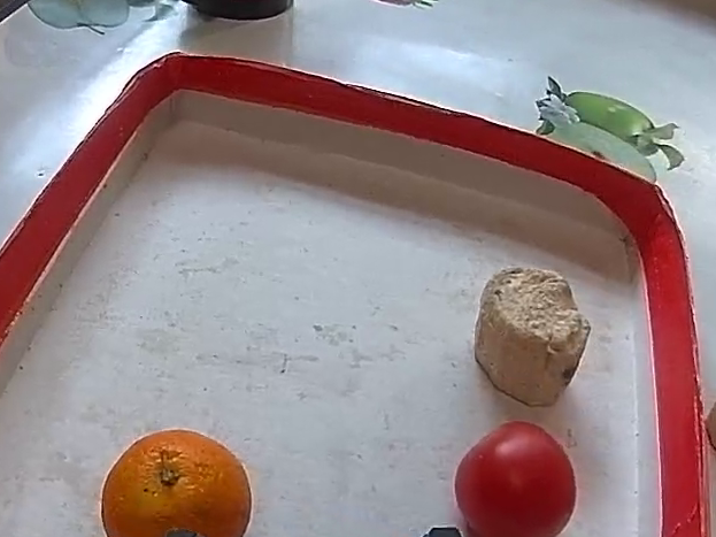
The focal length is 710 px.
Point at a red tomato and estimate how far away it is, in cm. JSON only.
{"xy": [515, 481], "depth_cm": 16.7}
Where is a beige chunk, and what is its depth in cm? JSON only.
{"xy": [528, 335], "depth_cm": 19.4}
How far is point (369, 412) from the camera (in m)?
0.205
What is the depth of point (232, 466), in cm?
16.4
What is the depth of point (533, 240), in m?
0.256
